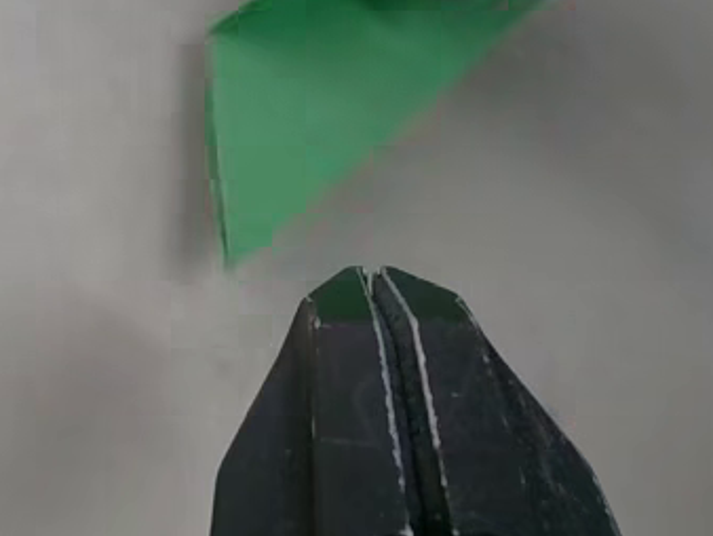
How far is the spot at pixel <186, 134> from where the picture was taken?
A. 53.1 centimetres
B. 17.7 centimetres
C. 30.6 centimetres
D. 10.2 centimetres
B. 17.7 centimetres
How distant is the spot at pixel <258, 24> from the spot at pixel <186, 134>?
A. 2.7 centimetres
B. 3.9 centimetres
B. 3.9 centimetres
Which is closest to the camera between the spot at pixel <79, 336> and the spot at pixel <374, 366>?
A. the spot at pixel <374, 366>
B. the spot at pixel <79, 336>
A. the spot at pixel <374, 366>
